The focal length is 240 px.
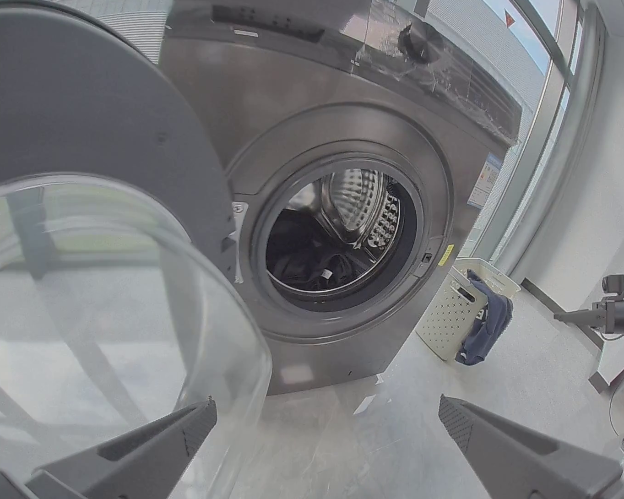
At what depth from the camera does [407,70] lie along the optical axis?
260 millimetres

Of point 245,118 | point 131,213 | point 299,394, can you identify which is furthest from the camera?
point 299,394

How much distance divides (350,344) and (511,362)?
1.03 m

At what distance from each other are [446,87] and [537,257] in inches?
91.29

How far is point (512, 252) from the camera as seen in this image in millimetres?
1692

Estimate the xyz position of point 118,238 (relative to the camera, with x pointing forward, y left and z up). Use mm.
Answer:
(126, 121, 11)

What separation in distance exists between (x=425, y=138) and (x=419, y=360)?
31.95 inches

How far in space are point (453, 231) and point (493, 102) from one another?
0.26 m

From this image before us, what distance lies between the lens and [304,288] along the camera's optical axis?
1.812 feet

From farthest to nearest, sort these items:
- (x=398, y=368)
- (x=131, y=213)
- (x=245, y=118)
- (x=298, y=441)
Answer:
(x=398, y=368) → (x=298, y=441) → (x=245, y=118) → (x=131, y=213)

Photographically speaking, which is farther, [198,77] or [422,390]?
[422,390]

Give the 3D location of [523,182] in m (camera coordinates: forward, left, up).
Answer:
(1.483, -1.670, 0.597)

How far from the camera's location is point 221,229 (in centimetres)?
24.6

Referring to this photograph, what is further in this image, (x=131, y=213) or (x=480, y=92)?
(x=480, y=92)

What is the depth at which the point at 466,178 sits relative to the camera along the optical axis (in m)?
0.39

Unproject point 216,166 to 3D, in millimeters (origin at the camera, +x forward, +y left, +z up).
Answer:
(204, 85, 75)

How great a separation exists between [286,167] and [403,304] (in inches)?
16.12

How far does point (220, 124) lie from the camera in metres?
0.25

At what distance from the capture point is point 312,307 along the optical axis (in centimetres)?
47.7

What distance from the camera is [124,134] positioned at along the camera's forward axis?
0.10m

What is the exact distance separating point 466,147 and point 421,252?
0.22 m

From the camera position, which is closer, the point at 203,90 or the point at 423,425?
the point at 203,90

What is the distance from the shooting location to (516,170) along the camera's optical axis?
1.50 meters
